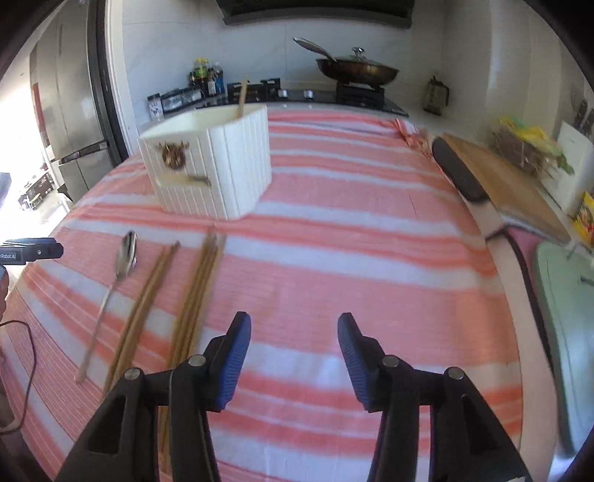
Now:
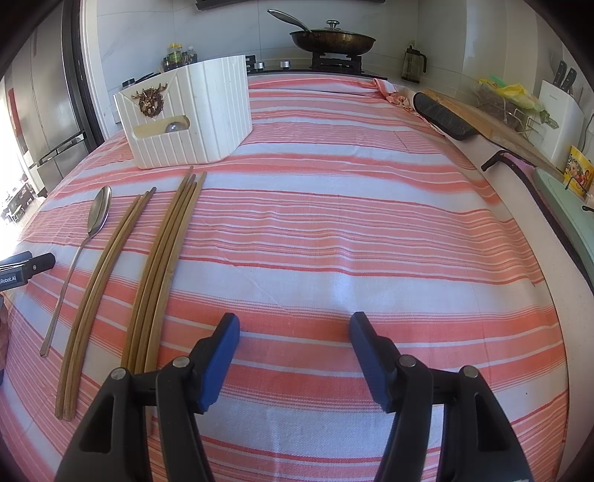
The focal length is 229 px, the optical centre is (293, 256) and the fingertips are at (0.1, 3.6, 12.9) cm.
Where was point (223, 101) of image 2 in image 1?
[243, 163]
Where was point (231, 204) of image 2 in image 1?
[248, 274]
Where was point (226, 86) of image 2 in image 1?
[247, 148]
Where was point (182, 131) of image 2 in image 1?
[203, 188]
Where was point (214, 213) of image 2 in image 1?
[233, 282]
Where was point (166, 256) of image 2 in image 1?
[192, 322]
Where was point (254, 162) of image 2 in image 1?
[270, 229]
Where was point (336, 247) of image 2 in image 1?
[333, 331]
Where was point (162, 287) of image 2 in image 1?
[190, 350]
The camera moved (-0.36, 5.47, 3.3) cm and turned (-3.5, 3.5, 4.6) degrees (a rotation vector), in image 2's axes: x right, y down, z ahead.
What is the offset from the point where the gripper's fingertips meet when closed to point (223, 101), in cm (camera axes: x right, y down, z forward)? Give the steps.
In image 1: (243, 163)
Lens distortion: too large to triangulate
Estimated depth ≈ 19.9 cm
Right of the camera ≈ -7.6 cm
Down from the camera ≈ -17.0 cm
From the fingertips = (right, down, depth) - fingertips = (-7.6, -17.0, 19.9) - (0.1, 3.6, 12.9) = (-7.7, -20.6, 7.0) cm
Is that point where the fingertips would close? no
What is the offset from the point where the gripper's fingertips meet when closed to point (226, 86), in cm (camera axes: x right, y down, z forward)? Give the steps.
In image 1: (247, 148)
Lens distortion: too large to triangulate
Estimated depth ≈ 19.4 cm
Right of the camera ≈ -7.4 cm
Down from the camera ≈ -18.9 cm
From the fingertips = (right, down, depth) - fingertips = (-7.4, -18.9, 19.4) - (0.1, 3.6, 12.9) = (-7.5, -22.5, 6.5) cm
Is that point where the fingertips would close? no
